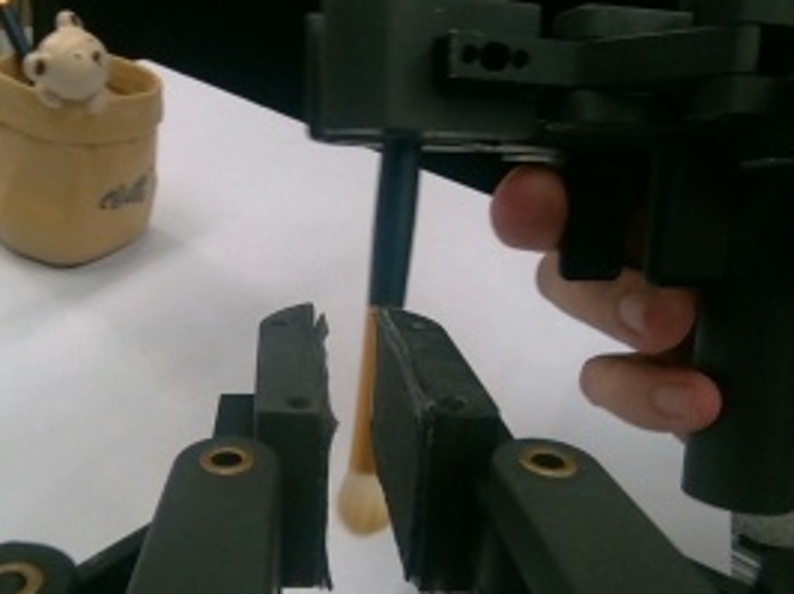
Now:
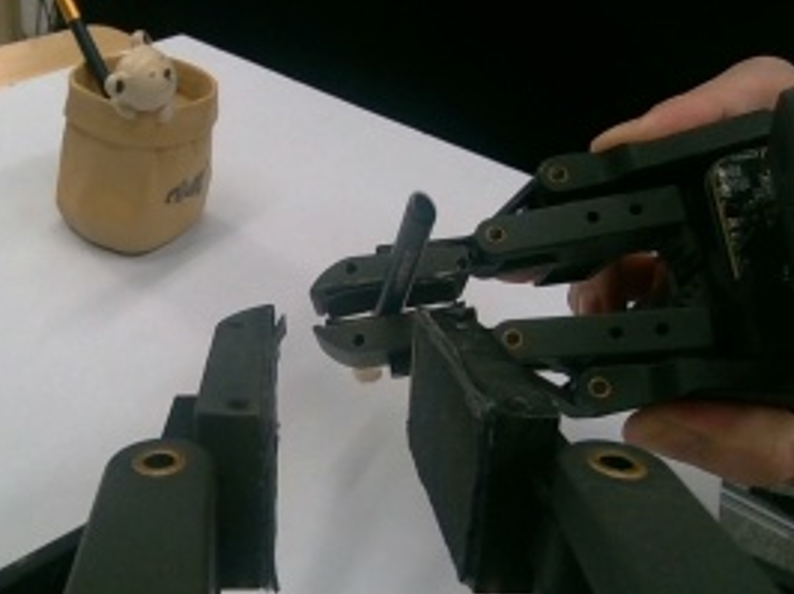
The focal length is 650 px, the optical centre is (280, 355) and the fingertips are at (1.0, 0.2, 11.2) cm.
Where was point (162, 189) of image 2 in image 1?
[96, 192]
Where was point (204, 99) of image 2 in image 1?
[145, 95]
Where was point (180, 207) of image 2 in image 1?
[118, 215]
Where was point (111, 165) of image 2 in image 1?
[37, 163]
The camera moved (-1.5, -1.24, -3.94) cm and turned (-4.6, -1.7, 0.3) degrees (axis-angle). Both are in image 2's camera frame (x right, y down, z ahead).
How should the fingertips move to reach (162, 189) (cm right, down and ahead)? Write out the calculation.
In image 1: (96, 192)
Lens distortion: small
Without the rotation = (96, 192) rotated by (4.6, 1.7, -0.3) degrees = (112, 138)
Parallax in y = 138 - 189 = -51 px
Pixels from centre = 138 - 355 = -217 px
Depth = (focal length * move down - pixels from centre * move ahead) / parallax = (650 * (-1.24) - (-217) * (-3.94)) / (-51) = (-806 - 854.98) / (-51) = -1660.98 / (-51) = 32.6 cm
Right of the camera = (x - centre x) * depth / focal length = (162 - 280) * 32.6 / 650 = -5.9 cm
Down from the camera = (y - centre y) * depth / focal length = (189 - 355) * 32.6 / 650 = -8.3 cm
From the fingertips = (right, down, depth) - fingertips = (-5.9, -8.3, 32.6) - (1.0, 0.2, 11.2) = (-6.9, -8.5, 21.4) cm
Is that point where the fingertips would close? no
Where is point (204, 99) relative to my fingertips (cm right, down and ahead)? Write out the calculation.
In image 1: (145, 95)
Lens distortion: small
Without the rotation = (145, 95) rotated by (4.6, 1.7, -0.3) degrees = (159, 35)
Parallax in y = 35 - 99 = -64 px
Pixels from centre = 35 - 355 = -320 px
Depth = (focal length * move down - pixels from centre * move ahead) / parallax = (650 * (-1.24) - (-320) * (-3.94)) / (-64) = (-806 - 1260.8) / (-64) = -2066.8 / (-64) = 32.3 cm
Right of the camera = (x - centre x) * depth / focal length = (204 - 280) * 32.3 / 650 = -3.8 cm
Down from the camera = (y - centre y) * depth / focal length = (99 - 355) * 32.3 / 650 = -12.7 cm
From the fingertips = (right, down, depth) - fingertips = (-3.8, -12.7, 32.3) - (1.0, 0.2, 11.2) = (-4.8, -12.9, 21.1) cm
Is that point where the fingertips would close? no
